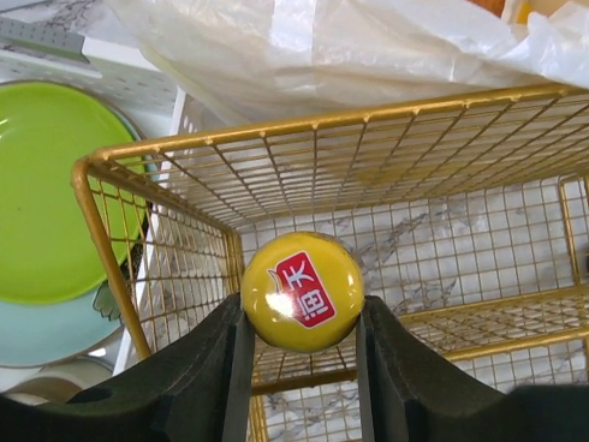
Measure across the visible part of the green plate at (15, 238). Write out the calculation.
Physical span ≈ 15.1 cm
Edges: (3, 299), (47, 83)
Span in pixels = √((47 - 3)² + (299 - 83)²) = 220 px
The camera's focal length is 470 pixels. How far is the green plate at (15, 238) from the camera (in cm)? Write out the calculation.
Distance = focal length × physical span / span in pixels = 470 × 15.1 / 220 = 32.3 cm
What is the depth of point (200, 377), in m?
0.083
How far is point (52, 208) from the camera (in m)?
0.330
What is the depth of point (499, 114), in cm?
13.0
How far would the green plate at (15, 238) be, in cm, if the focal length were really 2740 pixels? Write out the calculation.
Distance = focal length × physical span / span in pixels = 2740 × 15.1 / 220 = 188.1 cm
